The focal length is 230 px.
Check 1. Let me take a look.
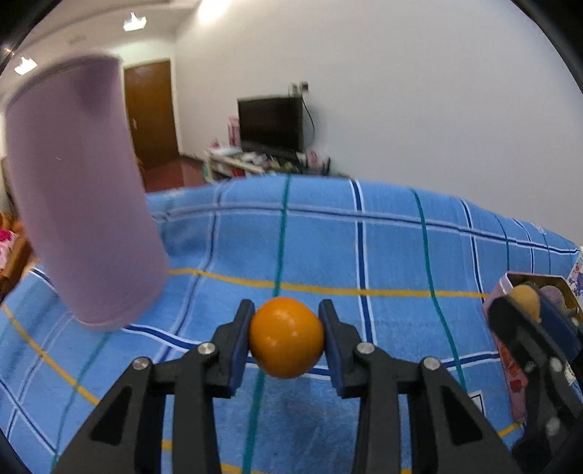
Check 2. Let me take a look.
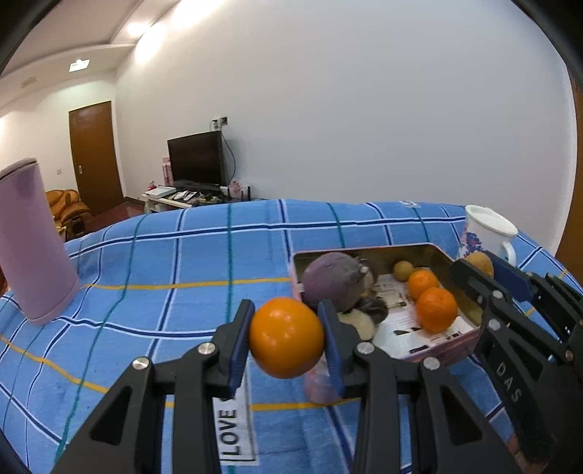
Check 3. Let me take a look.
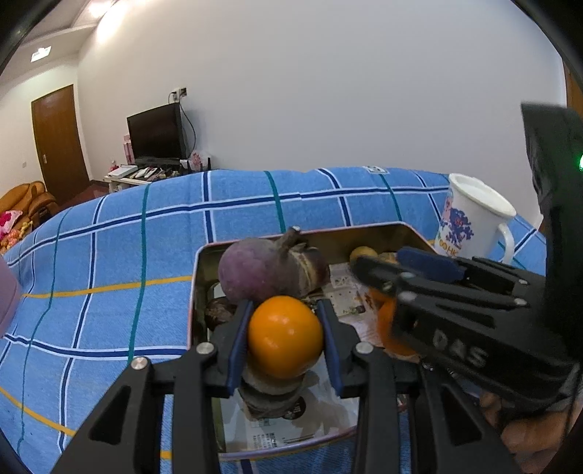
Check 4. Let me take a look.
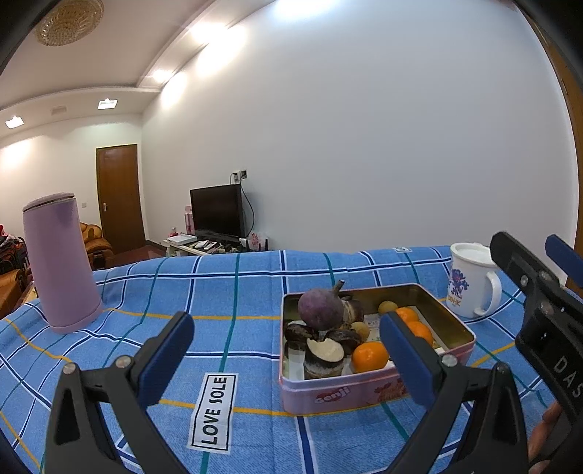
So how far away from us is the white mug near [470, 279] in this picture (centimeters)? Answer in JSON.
{"result_cm": 24.4}
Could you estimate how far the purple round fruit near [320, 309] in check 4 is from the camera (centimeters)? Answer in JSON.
{"result_cm": 22.5}
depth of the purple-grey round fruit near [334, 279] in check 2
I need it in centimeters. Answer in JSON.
{"result_cm": 16.5}
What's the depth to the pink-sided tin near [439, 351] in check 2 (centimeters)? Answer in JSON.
{"result_cm": 12.6}
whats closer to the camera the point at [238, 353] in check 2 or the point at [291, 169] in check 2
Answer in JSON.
{"result": "point at [238, 353] in check 2"}
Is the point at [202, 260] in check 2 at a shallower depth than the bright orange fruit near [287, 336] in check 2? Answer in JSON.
{"result": false}
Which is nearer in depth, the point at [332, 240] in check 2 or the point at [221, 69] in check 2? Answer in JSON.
{"result": "point at [332, 240] in check 2"}
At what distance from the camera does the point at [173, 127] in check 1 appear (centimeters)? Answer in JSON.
{"result_cm": 343.1}
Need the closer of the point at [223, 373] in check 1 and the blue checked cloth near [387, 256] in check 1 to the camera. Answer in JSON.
{"result": "point at [223, 373] in check 1"}
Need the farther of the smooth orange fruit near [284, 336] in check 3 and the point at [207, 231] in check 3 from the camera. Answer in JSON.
{"result": "point at [207, 231] in check 3"}
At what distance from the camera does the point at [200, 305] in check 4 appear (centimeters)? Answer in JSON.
{"result_cm": 32.1}
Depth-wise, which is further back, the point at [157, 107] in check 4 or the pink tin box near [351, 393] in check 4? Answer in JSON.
{"result": "point at [157, 107] in check 4"}
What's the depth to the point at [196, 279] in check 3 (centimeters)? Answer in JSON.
{"result_cm": 14.3}
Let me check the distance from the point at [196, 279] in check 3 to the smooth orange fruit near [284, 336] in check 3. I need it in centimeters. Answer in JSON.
{"result_cm": 8.7}
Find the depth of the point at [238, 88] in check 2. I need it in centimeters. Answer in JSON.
{"result_cm": 140.9}
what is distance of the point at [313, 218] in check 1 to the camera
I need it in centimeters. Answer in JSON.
{"result_cm": 23.3}
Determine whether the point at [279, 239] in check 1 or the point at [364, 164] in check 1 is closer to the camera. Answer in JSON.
{"result": "point at [279, 239] in check 1"}
